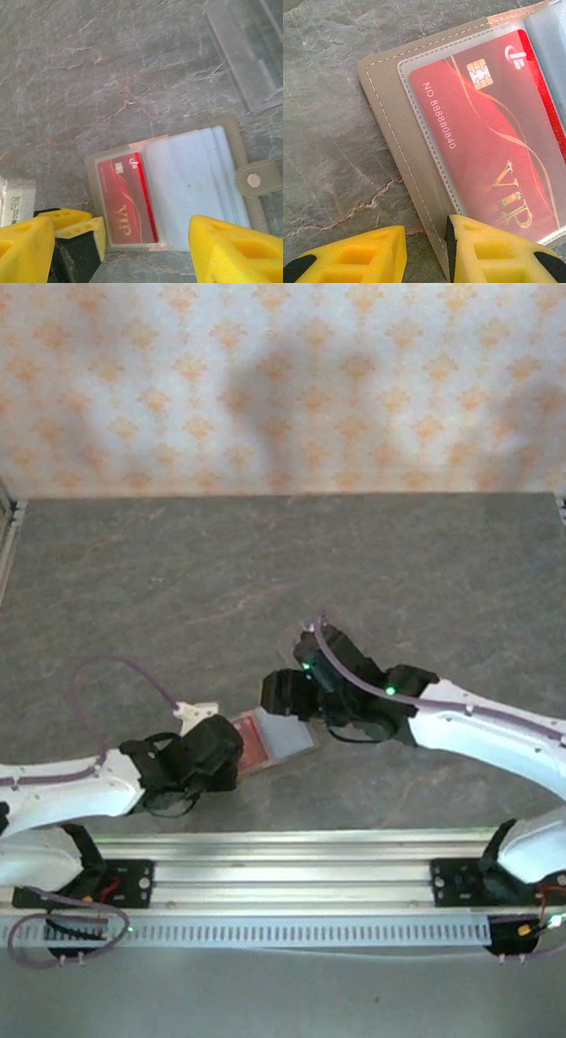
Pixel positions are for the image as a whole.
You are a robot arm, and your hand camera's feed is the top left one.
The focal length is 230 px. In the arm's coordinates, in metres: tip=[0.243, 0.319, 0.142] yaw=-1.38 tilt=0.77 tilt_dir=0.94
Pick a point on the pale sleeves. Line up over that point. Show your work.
Pale sleeves: pixel (188, 177)
Where the gripper would land: (201, 190)
Error right in the picture ≈ -0.010 m
Error up in the picture ≈ 0.011 m
Picture right, in the arm's axes = (cos(yaw), sin(yaw)) = (cos(-1.38), sin(-1.38)) = (0.190, -0.982)
Picture up, in the arm's axes = (-sin(yaw), cos(yaw)) = (0.982, 0.190)
Move = error right × picture right + error up × picture up = -0.010 × (0.190, -0.982) + 0.011 × (0.982, 0.190) = (0.009, 0.012) m
Goal = tip + move = (0.243, 0.319) + (0.009, 0.012) = (0.252, 0.331) m
Distance to move = √(0.009² + 0.012²) = 0.015 m
Already lined up (within 0.02 m)? 0.015 < 0.02, so yes
